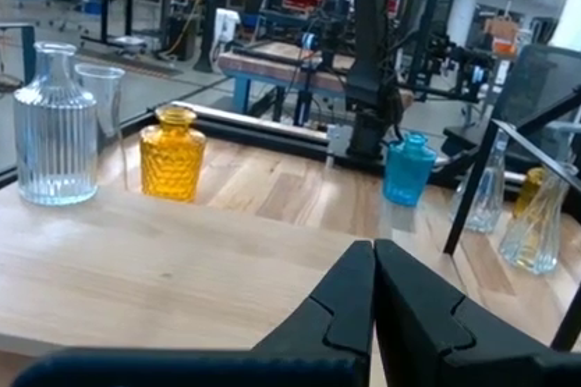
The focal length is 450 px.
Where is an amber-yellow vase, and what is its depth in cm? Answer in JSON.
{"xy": [173, 144], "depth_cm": 50.2}
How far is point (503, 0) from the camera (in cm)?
368.1
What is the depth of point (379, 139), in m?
0.766
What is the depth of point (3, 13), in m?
3.910
